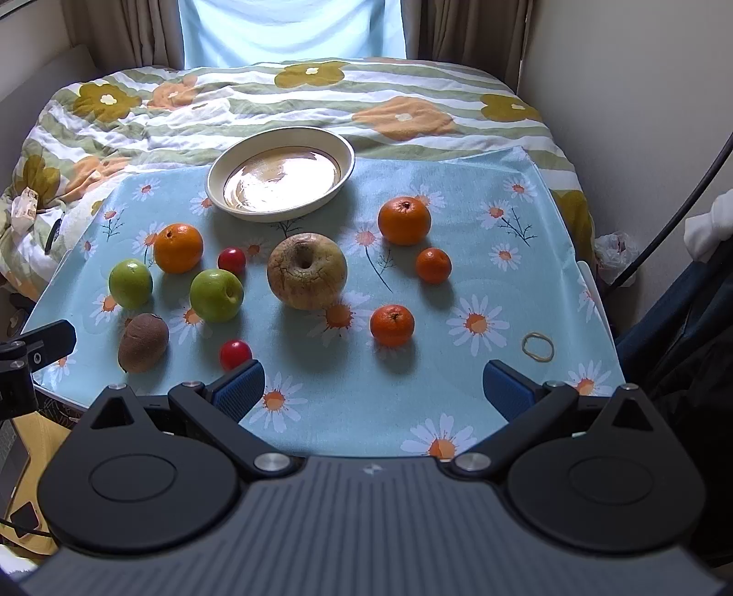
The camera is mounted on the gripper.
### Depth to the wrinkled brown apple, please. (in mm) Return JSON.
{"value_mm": 302}

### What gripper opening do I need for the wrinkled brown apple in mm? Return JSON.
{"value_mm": 72}

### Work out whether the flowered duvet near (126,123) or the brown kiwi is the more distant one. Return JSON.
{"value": "flowered duvet"}

